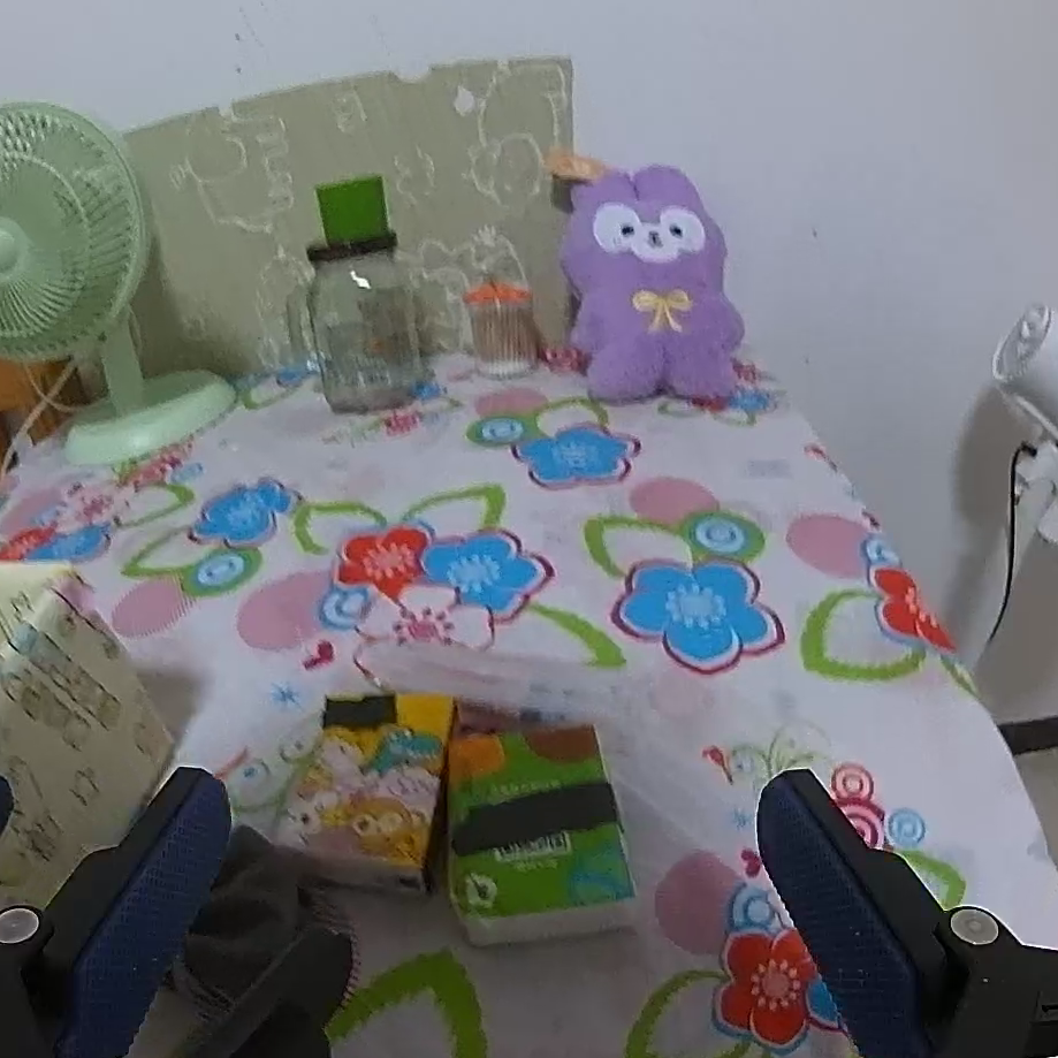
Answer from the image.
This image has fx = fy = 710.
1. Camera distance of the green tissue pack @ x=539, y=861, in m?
0.203 meters
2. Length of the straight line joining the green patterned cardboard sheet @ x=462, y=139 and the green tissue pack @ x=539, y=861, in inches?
23.3 inches
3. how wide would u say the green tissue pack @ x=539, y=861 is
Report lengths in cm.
5.4 centimeters
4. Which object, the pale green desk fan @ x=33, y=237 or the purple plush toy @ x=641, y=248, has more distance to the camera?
the purple plush toy
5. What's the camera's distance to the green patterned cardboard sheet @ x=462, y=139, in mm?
547 millimeters
